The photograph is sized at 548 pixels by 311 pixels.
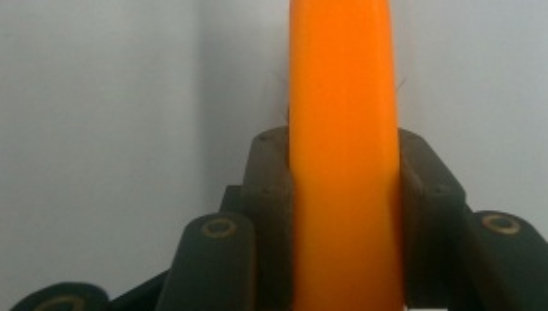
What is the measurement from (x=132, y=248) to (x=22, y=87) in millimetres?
62

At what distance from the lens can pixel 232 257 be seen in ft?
0.213

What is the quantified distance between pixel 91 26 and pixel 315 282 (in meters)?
0.119

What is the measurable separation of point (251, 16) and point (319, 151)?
0.094 m

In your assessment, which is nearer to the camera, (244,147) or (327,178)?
(327,178)

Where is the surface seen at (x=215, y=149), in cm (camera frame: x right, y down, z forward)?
(-2.0, -0.2, 14.7)

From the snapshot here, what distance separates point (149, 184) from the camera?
14.1 cm

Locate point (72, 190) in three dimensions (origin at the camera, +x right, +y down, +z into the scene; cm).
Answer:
(-6.3, 1.1, 13.6)

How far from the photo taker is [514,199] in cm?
16.5

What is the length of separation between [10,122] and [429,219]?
0.423 feet

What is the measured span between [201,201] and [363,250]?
7.6 centimetres

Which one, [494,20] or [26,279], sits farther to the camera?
[494,20]

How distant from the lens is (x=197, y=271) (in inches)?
2.45

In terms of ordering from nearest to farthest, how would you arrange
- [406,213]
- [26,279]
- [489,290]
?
[489,290], [406,213], [26,279]

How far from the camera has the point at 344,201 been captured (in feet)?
0.263

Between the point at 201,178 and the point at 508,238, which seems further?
the point at 201,178

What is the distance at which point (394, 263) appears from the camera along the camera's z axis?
79mm

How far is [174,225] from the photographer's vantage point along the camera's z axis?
14.0 cm

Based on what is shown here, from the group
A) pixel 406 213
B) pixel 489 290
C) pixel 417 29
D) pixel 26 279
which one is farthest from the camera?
pixel 417 29

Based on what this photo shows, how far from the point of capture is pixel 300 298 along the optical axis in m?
0.081

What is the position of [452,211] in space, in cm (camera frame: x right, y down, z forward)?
(3.2, 1.0, 7.4)

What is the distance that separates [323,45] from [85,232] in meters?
0.098

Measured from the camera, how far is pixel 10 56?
141 millimetres
